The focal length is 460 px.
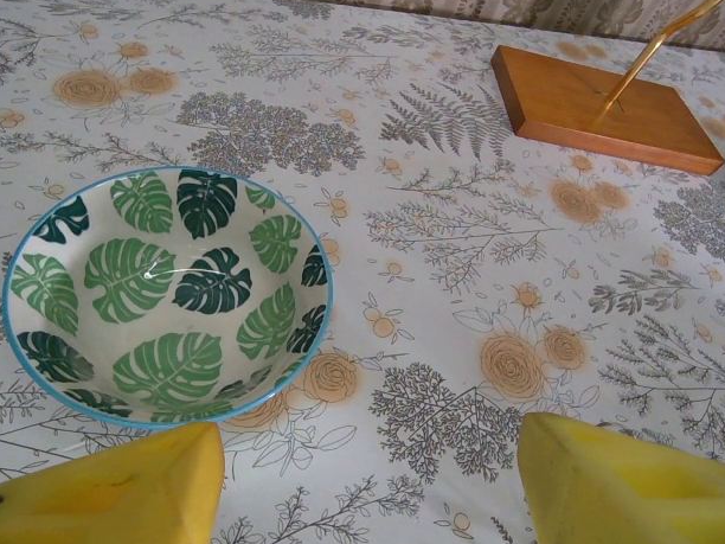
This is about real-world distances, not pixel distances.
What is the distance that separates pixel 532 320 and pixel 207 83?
0.935 ft

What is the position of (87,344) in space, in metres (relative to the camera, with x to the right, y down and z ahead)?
(-0.116, 0.030, 0.193)

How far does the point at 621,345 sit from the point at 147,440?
0.29 m

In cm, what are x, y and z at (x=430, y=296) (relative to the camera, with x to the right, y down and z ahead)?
(4.1, 1.5, 27.9)

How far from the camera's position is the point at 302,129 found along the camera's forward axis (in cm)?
33.8

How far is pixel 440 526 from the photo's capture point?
20.7cm

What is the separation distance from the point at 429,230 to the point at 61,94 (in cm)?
26.0

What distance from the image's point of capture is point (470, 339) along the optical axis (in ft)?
0.88

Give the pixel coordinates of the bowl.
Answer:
[50,282]

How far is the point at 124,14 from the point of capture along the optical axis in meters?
0.37

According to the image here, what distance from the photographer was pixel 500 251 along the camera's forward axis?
0.32m

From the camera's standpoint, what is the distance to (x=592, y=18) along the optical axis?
0.57m

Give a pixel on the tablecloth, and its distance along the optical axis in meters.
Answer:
(453, 223), 0.320 meters

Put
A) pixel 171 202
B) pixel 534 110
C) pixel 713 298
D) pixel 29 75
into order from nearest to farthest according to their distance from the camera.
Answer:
pixel 171 202 → pixel 29 75 → pixel 713 298 → pixel 534 110

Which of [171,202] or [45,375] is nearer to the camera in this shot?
[45,375]

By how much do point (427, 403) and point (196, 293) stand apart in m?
0.13

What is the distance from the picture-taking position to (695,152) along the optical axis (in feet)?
1.40

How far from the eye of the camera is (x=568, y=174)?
386 millimetres

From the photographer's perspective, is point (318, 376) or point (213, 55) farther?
point (213, 55)
